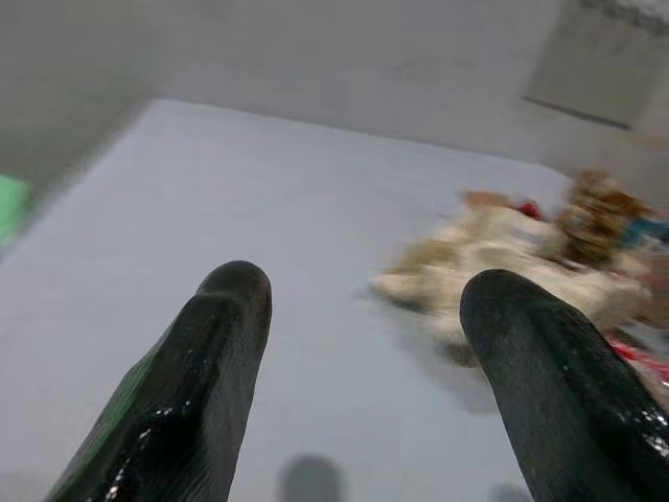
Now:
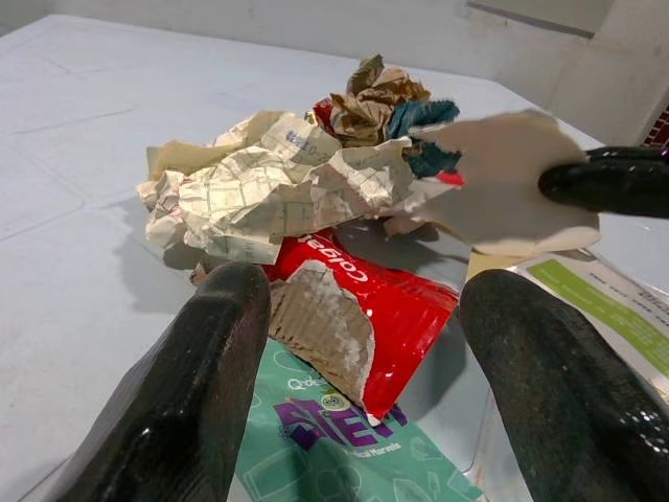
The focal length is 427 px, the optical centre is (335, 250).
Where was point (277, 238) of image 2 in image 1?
hidden
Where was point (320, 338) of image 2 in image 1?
hidden
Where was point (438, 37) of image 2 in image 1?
[495, 125]
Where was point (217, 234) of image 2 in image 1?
hidden
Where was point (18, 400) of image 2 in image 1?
[443, 451]
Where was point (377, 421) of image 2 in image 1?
out of view
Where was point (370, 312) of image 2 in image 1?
out of view
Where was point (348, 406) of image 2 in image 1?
out of view
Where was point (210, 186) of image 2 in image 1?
hidden
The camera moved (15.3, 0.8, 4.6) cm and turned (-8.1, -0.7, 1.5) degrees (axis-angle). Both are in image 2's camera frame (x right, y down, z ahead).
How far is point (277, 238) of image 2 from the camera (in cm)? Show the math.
In image 1: hidden, so can't triangulate
Depth by eye ≈ 18.0 cm
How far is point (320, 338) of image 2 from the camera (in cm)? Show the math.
In image 1: hidden, so can't triangulate
Depth by eye ≈ 16.4 cm
